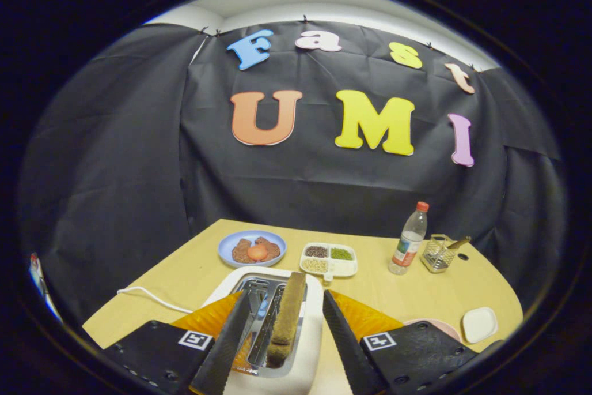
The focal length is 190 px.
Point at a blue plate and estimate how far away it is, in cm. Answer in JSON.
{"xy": [251, 235], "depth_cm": 60.1}
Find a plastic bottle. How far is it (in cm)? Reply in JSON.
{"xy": [416, 226], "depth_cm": 39.4}
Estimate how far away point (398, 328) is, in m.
0.065
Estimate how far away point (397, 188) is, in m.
0.700
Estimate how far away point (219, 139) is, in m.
0.702
